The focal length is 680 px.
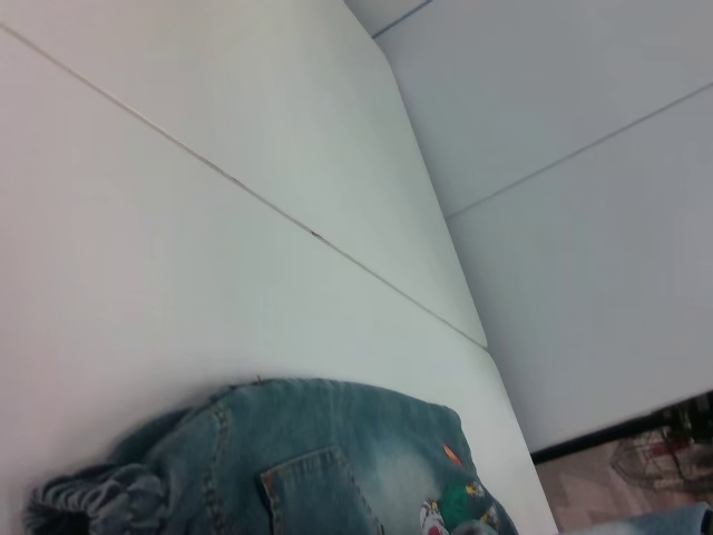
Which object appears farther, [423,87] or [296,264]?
[423,87]

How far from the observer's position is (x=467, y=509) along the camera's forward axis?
58.4cm

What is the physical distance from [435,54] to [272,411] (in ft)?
3.239

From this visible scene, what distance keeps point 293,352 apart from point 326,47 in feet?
1.927

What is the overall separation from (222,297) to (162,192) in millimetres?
73

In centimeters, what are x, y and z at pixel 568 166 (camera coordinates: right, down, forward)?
(33.3, -16.1, 103.5)

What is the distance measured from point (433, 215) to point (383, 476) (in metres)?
0.619

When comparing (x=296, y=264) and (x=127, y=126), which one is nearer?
(x=127, y=126)

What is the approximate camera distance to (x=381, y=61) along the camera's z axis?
123.2 cm

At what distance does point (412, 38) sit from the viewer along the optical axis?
4.124 ft

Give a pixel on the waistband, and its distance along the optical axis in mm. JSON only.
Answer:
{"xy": [95, 499], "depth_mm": 248}

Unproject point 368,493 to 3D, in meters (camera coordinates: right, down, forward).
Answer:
(0.013, 0.146, 0.451)

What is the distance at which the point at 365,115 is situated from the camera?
0.951 m

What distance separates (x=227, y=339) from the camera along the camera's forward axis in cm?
40.3

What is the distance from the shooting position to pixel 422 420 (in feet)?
1.941

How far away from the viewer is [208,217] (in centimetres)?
44.8

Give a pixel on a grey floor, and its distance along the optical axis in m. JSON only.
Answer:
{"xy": [579, 167], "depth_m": 1.026}

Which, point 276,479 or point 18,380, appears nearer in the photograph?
point 18,380

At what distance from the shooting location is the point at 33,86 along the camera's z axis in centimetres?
35.2
